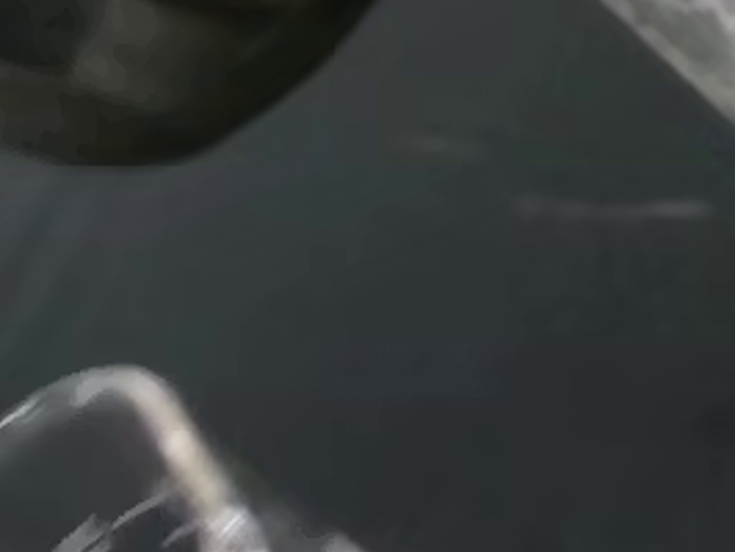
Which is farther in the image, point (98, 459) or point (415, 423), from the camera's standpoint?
point (415, 423)

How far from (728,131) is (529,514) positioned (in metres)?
0.098

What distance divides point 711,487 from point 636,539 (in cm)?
1.7

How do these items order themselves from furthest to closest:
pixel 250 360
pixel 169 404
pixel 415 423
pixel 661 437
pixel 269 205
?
pixel 269 205, pixel 250 360, pixel 415 423, pixel 661 437, pixel 169 404

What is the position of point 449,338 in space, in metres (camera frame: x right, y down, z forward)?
(0.018, 0.014, 0.384)

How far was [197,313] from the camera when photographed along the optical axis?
459 mm

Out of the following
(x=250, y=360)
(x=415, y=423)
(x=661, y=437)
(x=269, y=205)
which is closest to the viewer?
(x=661, y=437)

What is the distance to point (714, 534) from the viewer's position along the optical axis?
0.986 feet

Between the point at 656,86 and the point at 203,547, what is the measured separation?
8.13 inches

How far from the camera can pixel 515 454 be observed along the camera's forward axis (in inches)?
13.61

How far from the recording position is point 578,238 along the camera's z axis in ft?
1.235

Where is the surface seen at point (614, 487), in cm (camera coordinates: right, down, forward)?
(4.7, 4.0, 32.3)

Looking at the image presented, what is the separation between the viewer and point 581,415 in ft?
1.118

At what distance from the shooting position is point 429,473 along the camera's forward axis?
359mm

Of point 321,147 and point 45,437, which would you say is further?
point 321,147

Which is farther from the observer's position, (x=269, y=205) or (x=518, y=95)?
(x=269, y=205)

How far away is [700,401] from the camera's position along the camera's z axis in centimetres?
32.2

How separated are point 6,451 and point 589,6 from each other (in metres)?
0.221

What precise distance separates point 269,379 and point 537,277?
0.254 ft

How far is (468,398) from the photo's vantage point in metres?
0.366

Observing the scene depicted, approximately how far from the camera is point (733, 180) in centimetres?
35.5

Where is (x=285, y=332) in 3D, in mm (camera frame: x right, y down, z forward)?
(-20, 14, 426)

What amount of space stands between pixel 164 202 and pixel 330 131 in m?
0.064
